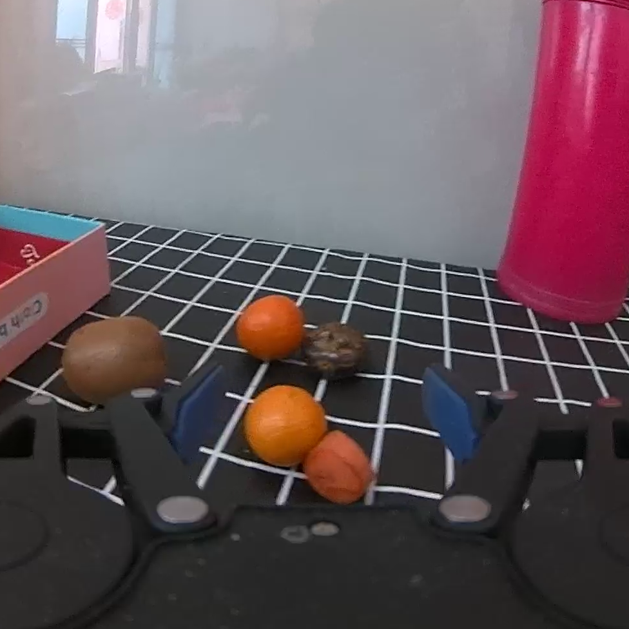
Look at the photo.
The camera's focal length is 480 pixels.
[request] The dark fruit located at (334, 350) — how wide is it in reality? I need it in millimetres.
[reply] 40
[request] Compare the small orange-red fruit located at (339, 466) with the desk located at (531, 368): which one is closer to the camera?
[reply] small orange-red fruit
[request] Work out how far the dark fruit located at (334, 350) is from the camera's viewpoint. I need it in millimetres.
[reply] 293
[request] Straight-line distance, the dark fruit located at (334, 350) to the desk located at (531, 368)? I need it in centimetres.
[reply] 14.9
